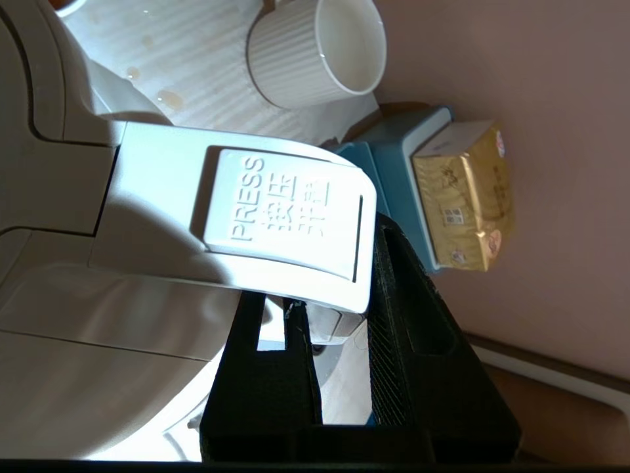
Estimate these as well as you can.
| Euclidean distance the spot at pixel <247, 55> to the gold foil packet at <463, 197> | 0.255 m. |
| distance camera to the spot at pixel <420, 159> | 0.438 m. |
| dist the spot at pixel <384, 145> to the spot at pixel <546, 274> | 0.362 m. |
| camera-to-gold foil packet at <463, 197> distance | 0.431 m. |
